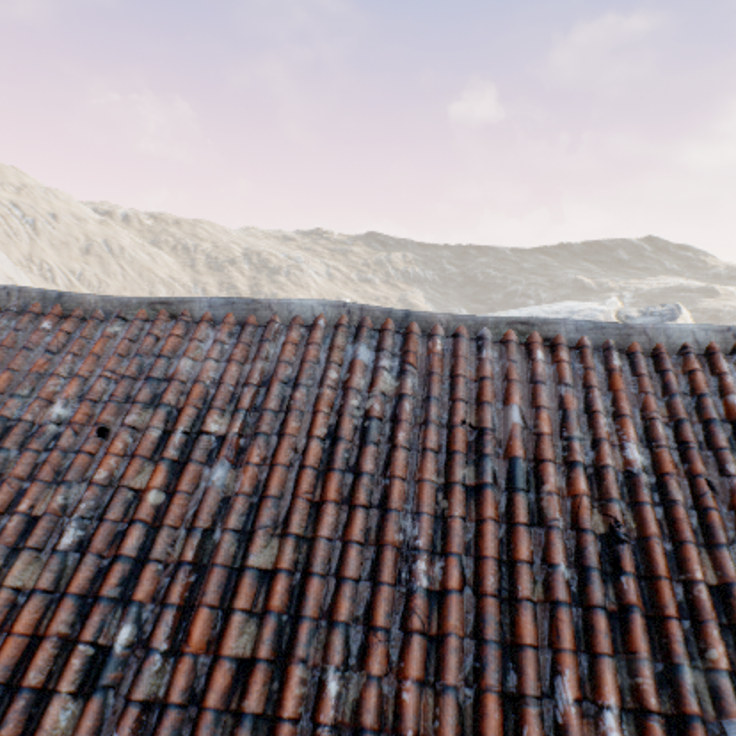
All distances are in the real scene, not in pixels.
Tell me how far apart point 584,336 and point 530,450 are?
1123mm

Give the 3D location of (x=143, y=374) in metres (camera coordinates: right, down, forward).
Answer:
(-1.67, 0.03, 4.35)

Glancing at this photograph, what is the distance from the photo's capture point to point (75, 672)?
9.88ft

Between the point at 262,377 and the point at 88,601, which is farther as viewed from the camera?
the point at 262,377

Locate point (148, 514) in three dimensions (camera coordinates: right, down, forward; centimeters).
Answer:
(-131, 87, 356)

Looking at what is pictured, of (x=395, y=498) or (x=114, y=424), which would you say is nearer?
(x=395, y=498)

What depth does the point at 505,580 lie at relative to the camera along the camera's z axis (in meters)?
3.19

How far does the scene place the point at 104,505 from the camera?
365cm

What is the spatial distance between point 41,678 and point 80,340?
243 cm

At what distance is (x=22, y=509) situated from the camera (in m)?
3.62

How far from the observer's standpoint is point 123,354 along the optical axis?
447 cm

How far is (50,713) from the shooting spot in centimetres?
289

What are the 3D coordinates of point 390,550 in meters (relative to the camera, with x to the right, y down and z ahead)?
(0.13, 1.01, 3.29)

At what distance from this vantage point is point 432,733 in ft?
9.07

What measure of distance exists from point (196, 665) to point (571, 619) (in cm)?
192

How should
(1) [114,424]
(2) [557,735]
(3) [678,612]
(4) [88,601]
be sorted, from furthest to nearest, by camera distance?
(1) [114,424] > (4) [88,601] > (3) [678,612] > (2) [557,735]

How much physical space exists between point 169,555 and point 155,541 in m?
0.12

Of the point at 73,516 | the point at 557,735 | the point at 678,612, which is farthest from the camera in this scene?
the point at 73,516

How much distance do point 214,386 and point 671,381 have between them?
10.7ft

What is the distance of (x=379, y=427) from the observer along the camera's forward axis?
152 inches

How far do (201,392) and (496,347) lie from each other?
221 cm

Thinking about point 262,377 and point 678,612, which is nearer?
point 678,612

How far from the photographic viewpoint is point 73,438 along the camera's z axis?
13.1 feet
